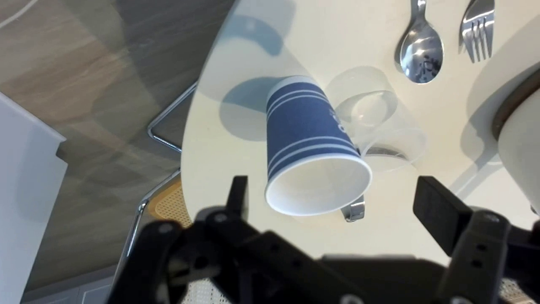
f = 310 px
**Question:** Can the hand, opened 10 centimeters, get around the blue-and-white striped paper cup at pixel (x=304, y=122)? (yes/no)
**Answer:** Yes

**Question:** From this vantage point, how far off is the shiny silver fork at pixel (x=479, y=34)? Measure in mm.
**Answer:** Roughly 288 millimeters

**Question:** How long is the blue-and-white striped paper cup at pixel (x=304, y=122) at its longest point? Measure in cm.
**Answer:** Roughly 12.5 centimeters

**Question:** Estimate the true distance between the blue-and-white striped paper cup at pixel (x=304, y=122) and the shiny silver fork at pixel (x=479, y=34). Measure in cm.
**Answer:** Roughly 18.7 centimeters

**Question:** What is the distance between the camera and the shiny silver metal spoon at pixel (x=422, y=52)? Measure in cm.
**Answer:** Roughly 28.7 centimeters

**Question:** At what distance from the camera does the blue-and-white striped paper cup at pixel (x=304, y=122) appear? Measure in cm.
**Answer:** Roughly 26.3 centimeters

